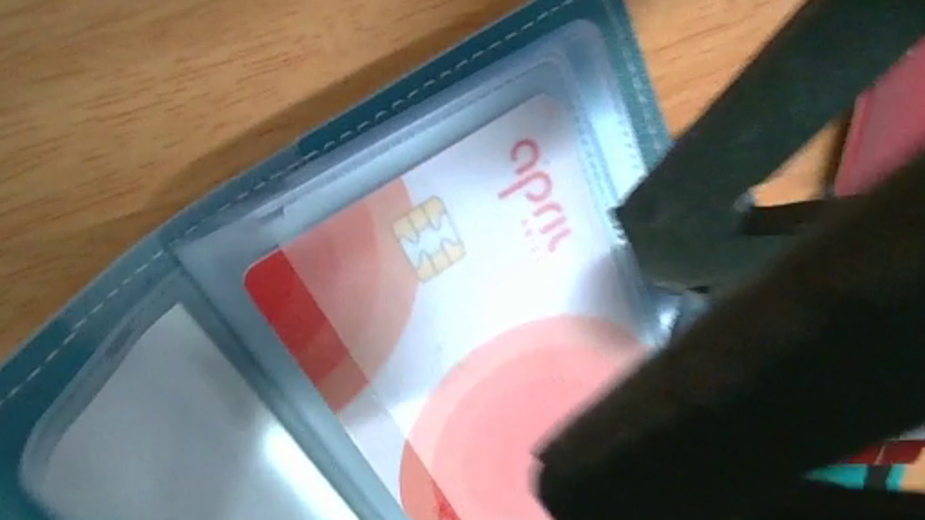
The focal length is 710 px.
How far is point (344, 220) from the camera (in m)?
0.102
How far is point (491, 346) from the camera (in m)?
0.118
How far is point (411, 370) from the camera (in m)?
0.115
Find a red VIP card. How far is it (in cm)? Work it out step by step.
Pixel: (460, 307)
Opposite edges: (353, 439), (625, 276)
Apparent span = sqrt((625 - 353)^2 + (439 - 276)^2) = 317 px
Real span: about 5.4 cm
Depth = focal length * real span / apparent span = 710 * 5.4 / 317 = 12.1 cm
